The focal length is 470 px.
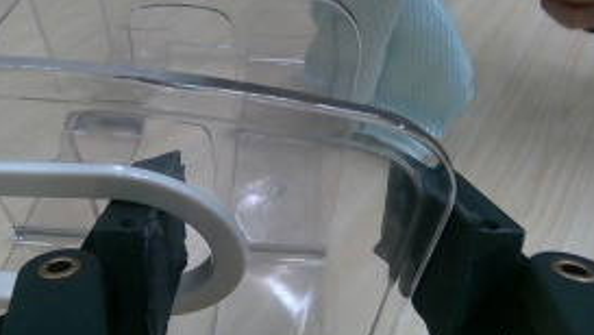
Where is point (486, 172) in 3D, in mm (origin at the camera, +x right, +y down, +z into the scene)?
(102, 3, 271)

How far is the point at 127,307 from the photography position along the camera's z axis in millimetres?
71

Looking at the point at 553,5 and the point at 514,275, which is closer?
the point at 514,275

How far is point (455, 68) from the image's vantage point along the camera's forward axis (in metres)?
0.22

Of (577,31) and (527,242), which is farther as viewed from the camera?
(577,31)

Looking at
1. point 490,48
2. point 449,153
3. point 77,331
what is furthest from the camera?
point 490,48

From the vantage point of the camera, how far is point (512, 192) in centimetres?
26.3

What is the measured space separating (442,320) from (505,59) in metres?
0.32

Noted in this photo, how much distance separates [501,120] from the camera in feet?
1.00

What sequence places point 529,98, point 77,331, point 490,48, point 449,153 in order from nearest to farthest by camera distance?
1. point 77,331
2. point 449,153
3. point 529,98
4. point 490,48

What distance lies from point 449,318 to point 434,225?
0.01 meters

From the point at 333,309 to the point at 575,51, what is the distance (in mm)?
291

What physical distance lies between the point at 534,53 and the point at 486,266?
34.1cm

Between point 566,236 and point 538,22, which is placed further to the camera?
point 538,22

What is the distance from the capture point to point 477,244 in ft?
0.23

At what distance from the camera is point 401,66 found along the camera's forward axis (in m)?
0.22

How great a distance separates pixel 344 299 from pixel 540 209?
119mm

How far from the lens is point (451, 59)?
220 millimetres

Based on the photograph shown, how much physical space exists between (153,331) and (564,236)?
9.04 inches

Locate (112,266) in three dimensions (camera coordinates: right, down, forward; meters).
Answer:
(-0.028, 0.015, 0.070)

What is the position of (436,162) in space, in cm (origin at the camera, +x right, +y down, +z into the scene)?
(2.2, -0.1, 7.7)

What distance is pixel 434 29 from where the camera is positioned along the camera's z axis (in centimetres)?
21.1

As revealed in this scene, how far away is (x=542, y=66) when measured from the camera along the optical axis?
0.35m
